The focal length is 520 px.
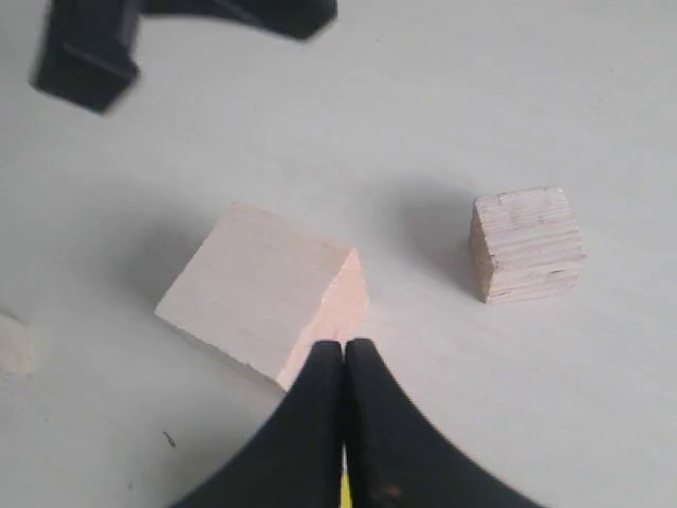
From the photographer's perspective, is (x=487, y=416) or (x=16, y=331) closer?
(x=487, y=416)

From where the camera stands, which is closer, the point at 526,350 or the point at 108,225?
the point at 526,350

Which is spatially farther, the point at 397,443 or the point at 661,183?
the point at 661,183

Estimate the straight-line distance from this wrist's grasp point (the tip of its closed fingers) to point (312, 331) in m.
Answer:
0.146

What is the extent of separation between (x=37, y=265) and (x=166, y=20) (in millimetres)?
274

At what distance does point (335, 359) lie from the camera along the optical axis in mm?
104

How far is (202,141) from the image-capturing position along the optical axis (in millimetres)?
437

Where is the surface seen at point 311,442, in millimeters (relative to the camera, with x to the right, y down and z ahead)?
(-4, 30, 75)

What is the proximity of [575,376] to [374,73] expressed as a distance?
0.928ft

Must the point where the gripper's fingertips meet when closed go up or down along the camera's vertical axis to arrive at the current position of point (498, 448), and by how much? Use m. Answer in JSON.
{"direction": "down", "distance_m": 0.085}

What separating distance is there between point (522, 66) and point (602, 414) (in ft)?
0.894

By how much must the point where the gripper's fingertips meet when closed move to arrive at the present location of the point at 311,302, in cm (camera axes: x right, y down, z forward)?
(-1.4, 0.1, 14.1)

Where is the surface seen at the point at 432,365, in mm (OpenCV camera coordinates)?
(58, 80, 318)

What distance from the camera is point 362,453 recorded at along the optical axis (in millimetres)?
80

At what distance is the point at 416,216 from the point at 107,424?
0.799ft

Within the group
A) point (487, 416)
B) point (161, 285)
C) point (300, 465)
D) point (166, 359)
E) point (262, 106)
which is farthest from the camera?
point (262, 106)

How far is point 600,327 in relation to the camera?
31.5cm

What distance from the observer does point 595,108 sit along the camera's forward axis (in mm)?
395

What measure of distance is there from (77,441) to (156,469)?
5.7cm

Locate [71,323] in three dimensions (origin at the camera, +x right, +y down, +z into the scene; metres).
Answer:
(-0.186, 0.063, 0.370)

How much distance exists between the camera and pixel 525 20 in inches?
17.84

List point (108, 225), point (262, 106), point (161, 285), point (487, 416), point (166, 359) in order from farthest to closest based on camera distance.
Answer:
point (262, 106) > point (108, 225) > point (161, 285) > point (166, 359) > point (487, 416)

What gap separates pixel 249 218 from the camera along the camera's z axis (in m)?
0.295

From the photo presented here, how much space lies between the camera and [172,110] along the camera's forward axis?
0.461 meters

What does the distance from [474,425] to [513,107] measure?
0.242 metres

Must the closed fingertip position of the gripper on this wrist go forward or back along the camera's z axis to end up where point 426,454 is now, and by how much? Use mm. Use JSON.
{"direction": "back", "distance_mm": 47}

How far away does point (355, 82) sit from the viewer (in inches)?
17.57
